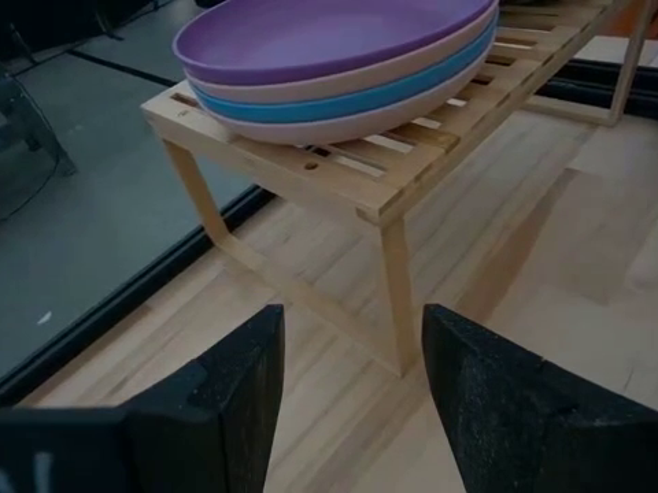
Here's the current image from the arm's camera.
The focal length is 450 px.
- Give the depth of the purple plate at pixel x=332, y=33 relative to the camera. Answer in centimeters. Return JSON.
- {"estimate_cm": 32.5}
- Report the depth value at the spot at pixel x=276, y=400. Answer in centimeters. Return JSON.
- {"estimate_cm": 9.3}
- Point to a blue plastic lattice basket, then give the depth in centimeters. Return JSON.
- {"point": null, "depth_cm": null}
